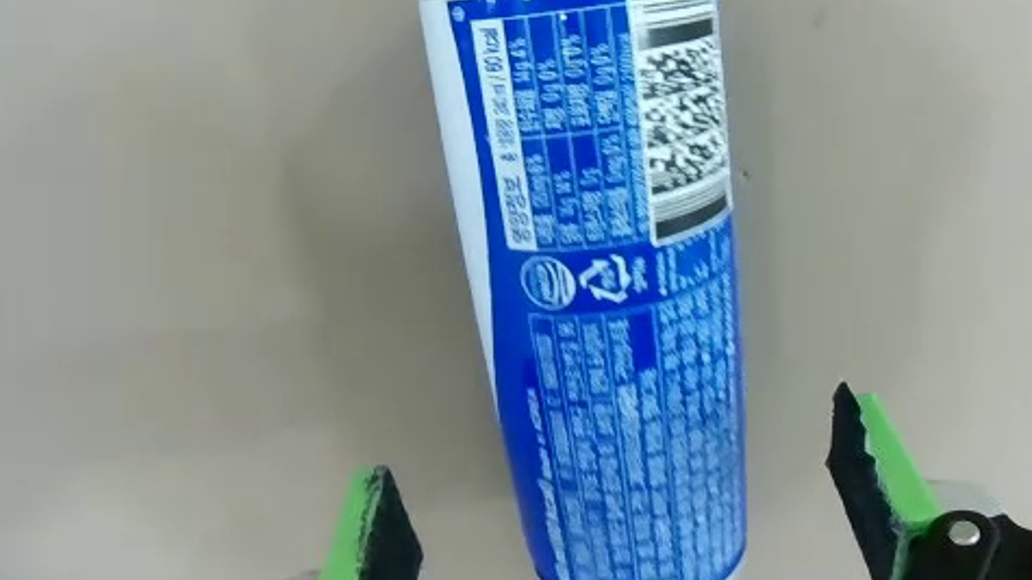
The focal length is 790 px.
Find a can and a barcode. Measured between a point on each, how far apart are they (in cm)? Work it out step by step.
Can: at (576, 66), depth ≈ 11.6 cm
Barcode: at (672, 22), depth ≈ 11.9 cm
Difference across the image ≈ 1.7 cm
Depth difference = 11.9 - 11.6 = 0.3 cm
Total distance = sqrt(difference across the image^2 + depth difference^2) = sqrt(1.7^2 + 0.3^2) = 1.7 cm
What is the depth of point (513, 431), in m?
0.148
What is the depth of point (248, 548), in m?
0.198
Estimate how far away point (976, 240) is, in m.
0.192
